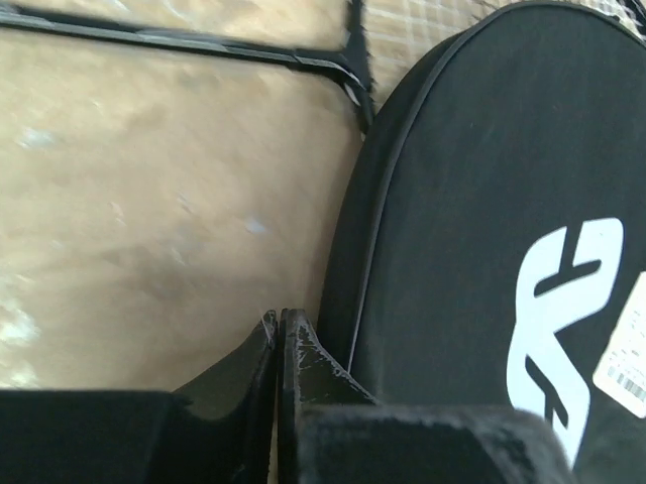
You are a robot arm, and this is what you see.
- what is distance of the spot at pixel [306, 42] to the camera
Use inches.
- approximately 6.4 in
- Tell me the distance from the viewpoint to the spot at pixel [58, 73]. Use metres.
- approximately 0.122 m
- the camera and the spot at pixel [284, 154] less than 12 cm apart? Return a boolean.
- false
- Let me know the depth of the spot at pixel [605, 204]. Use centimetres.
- approximately 19.5 cm
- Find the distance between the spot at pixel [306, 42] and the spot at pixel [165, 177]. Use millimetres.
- approximately 75 mm
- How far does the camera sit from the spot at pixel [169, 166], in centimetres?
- approximately 13.7 cm
